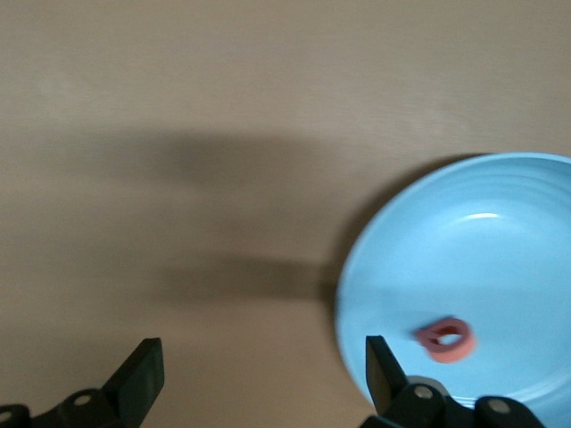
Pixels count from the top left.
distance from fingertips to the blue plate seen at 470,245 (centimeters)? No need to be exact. 15 centimeters
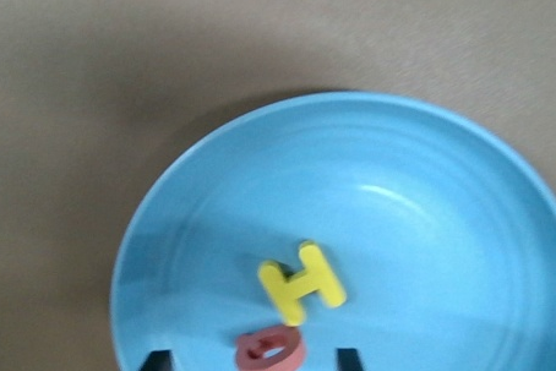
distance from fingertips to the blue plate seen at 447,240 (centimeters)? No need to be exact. 10 centimeters
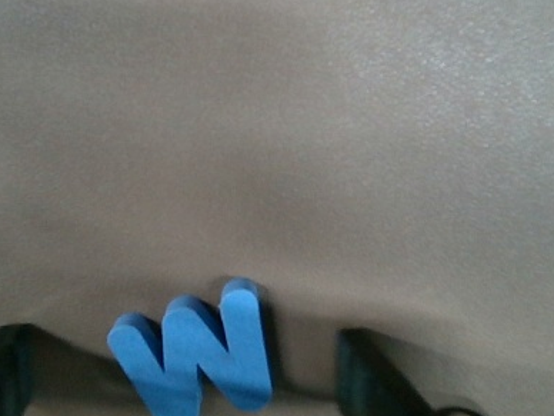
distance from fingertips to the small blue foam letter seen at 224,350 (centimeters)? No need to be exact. 3 centimeters
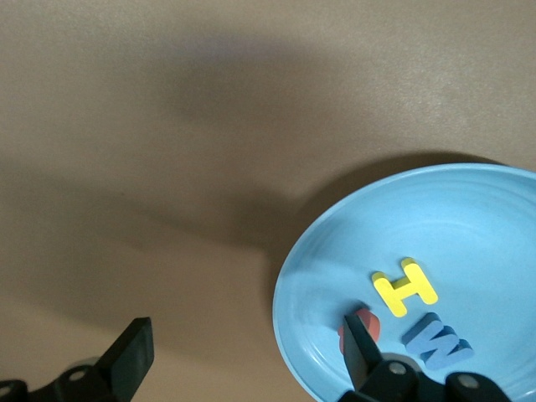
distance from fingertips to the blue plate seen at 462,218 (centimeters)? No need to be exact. 13 centimeters
